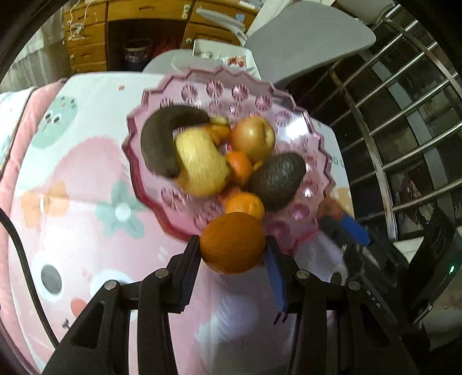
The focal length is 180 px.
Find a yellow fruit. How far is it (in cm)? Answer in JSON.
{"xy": [249, 203], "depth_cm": 17.1}
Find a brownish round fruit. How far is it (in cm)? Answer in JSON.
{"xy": [233, 241], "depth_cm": 9.4}
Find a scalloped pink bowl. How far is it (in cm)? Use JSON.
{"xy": [222, 91], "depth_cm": 24.1}
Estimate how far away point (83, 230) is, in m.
0.158
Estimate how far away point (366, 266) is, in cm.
10.6
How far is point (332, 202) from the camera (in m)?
0.162
